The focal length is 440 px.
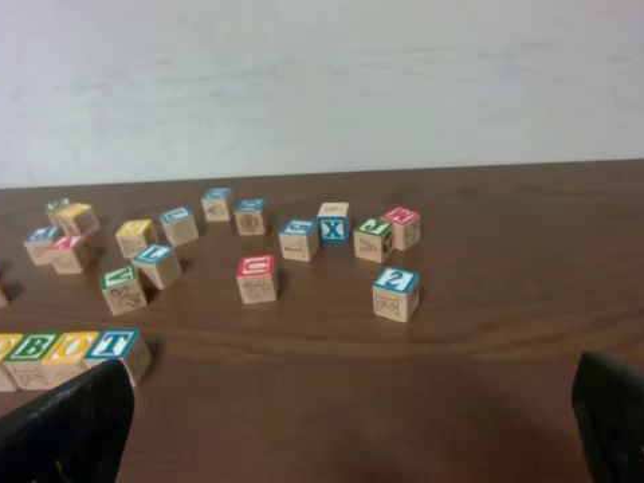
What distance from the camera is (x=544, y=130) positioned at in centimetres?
56.6

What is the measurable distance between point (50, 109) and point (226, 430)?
1.827ft

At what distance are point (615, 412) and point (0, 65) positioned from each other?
2.487 ft

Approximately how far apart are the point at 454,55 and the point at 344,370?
0.419m

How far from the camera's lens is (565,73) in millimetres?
527

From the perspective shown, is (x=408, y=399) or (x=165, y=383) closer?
(x=408, y=399)

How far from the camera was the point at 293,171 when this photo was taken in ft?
2.078

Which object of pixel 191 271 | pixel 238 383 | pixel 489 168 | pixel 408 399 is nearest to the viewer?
pixel 408 399

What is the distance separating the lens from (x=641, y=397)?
7.0cm

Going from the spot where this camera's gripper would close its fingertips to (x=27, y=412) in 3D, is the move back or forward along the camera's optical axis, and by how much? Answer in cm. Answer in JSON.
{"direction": "back", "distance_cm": 2.2}

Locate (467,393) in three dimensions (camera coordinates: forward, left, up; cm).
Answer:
(28.1, -9.6, -10.0)

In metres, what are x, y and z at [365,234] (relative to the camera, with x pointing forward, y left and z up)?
(0.412, -0.042, 0.007)

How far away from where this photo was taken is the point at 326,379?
307 millimetres

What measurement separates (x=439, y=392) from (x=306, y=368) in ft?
0.312

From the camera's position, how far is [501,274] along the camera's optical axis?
0.384m

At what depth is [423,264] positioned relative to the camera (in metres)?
0.408

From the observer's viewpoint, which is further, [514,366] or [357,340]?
[357,340]

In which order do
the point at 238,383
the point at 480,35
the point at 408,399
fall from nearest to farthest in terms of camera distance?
the point at 408,399 → the point at 238,383 → the point at 480,35

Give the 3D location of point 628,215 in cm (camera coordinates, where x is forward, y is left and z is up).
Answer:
(44.7, -32.9, 2.8)

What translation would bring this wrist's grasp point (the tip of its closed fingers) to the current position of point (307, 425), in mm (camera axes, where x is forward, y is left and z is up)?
(181, 13, -82)

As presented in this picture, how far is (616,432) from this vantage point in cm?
7.9

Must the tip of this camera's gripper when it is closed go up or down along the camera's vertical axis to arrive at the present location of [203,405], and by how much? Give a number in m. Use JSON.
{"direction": "down", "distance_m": 0.078}

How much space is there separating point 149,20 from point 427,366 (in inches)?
20.59

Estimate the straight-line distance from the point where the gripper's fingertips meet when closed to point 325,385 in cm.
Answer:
21.6

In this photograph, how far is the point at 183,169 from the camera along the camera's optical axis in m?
0.651

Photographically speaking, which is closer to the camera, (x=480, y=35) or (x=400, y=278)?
(x=400, y=278)

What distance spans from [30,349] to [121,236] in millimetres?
161
